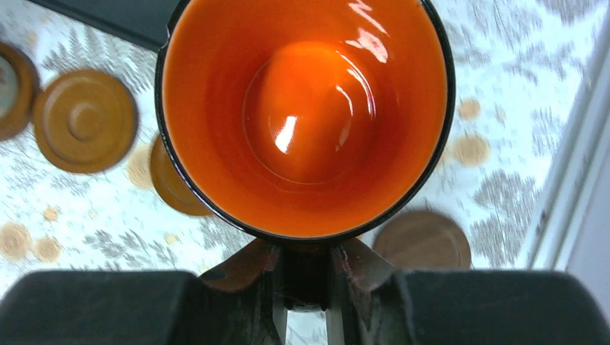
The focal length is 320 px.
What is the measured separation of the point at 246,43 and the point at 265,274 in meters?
0.08

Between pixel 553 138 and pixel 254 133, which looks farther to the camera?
pixel 553 138

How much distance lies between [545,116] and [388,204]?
0.926 feet

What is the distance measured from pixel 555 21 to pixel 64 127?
1.617 ft

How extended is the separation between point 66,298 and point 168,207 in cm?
31.8

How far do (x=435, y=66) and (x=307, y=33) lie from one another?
53 mm

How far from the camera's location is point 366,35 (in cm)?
11.5

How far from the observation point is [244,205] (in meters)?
0.11

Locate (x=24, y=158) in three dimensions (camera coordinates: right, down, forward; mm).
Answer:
(-303, -15, 347)

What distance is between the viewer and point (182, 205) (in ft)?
1.04

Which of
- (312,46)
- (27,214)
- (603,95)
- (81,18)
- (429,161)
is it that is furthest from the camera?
(27,214)

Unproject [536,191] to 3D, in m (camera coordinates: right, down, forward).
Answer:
(0.214, 0.018, 0.291)

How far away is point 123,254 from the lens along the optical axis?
33.2cm

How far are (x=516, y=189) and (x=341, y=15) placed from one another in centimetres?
26.7

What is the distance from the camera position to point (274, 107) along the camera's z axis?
135 mm

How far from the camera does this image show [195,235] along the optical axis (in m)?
0.32

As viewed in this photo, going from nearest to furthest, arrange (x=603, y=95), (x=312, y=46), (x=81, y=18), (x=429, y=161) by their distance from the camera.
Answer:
(x=429, y=161) < (x=312, y=46) < (x=603, y=95) < (x=81, y=18)

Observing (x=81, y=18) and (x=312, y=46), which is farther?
(x=81, y=18)

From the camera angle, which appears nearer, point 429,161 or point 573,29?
point 429,161

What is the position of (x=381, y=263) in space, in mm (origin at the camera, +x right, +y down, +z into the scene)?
(20, 23, 82)

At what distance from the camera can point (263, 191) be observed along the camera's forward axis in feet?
0.41

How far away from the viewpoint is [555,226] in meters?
0.29

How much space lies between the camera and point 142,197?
33.1cm
